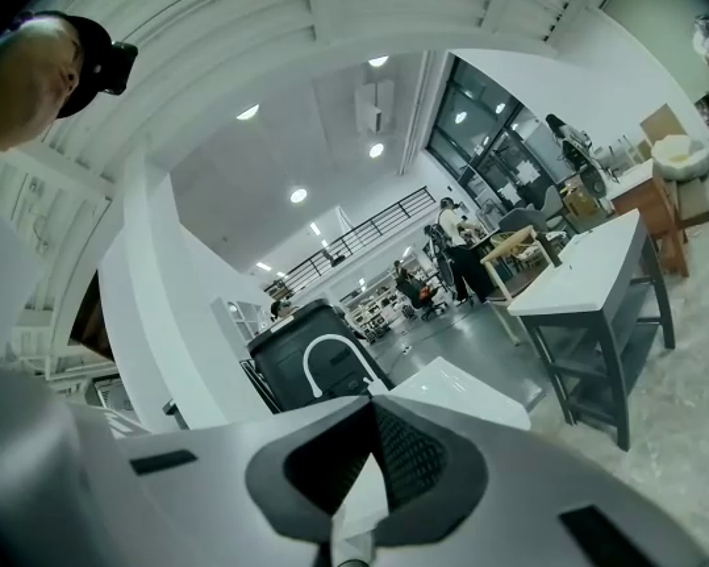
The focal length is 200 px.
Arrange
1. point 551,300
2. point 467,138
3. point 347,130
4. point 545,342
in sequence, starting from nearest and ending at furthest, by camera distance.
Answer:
point 551,300 → point 545,342 → point 467,138 → point 347,130

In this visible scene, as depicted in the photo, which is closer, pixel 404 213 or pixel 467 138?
pixel 467 138

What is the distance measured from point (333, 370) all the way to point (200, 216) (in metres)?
5.681

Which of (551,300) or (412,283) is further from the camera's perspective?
(412,283)

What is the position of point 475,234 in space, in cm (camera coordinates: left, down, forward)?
(-157.9, -66.9, 232.3)

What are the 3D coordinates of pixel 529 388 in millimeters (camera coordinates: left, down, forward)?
(-887, 528, 708)

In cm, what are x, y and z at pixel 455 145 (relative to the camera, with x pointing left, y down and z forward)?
(-262.0, -378.2, 440.1)

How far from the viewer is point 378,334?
5.211 m

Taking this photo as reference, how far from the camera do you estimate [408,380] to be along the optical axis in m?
0.677

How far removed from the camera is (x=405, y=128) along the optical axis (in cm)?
475.7

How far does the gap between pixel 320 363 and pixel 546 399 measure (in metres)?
1.115

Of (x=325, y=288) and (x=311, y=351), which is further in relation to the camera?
(x=325, y=288)

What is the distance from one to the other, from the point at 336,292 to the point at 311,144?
4.080 metres

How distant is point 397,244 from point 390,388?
5329 millimetres

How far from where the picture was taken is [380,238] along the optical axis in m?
5.924

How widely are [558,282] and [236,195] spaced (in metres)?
6.038

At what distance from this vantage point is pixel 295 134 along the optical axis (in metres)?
4.143

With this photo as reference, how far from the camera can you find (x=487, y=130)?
3341mm

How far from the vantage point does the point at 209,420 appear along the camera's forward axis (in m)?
0.524

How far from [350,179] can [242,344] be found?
5708mm

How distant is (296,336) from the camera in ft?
3.200

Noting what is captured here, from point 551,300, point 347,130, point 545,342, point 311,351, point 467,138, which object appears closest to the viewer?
point 551,300

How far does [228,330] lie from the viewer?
75.20 inches
